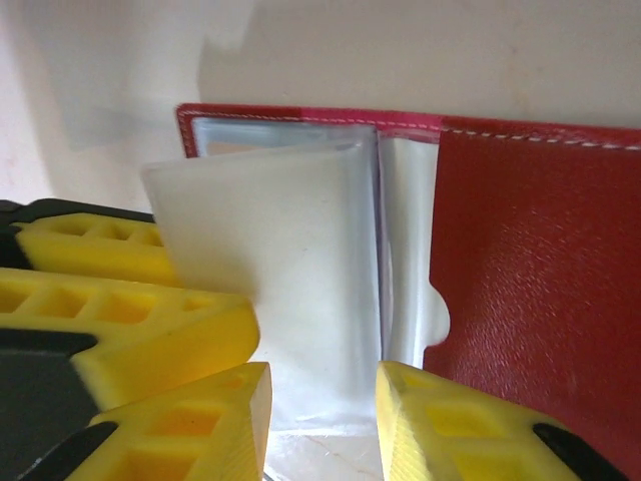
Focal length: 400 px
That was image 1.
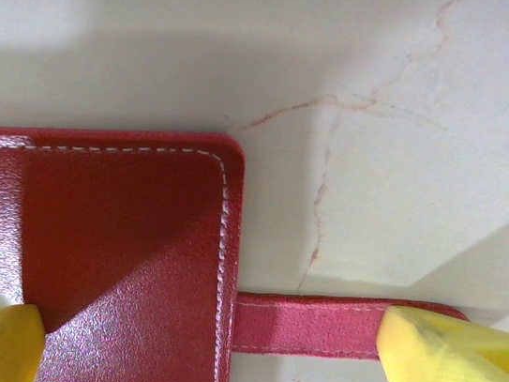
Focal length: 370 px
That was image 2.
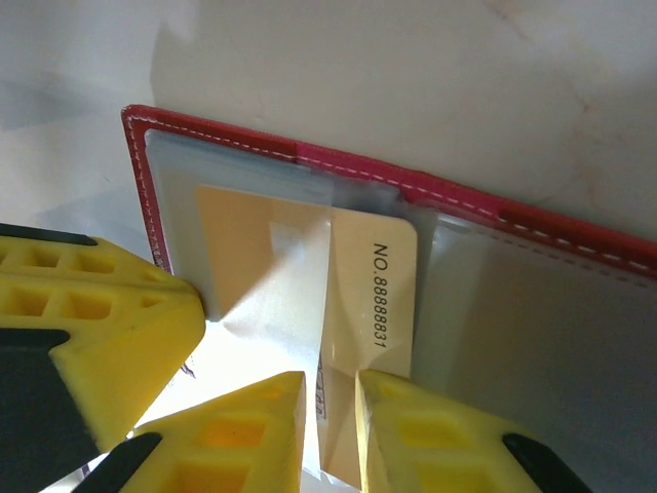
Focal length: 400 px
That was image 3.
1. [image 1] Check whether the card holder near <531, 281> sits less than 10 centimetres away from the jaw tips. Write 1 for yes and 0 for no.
1
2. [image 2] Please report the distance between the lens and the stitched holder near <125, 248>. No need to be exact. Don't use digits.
Eight centimetres
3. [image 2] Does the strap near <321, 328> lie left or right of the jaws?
Right
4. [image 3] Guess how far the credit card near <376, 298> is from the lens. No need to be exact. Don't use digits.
Eight centimetres
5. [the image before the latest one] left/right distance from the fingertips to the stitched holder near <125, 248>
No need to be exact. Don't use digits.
Left: two centimetres
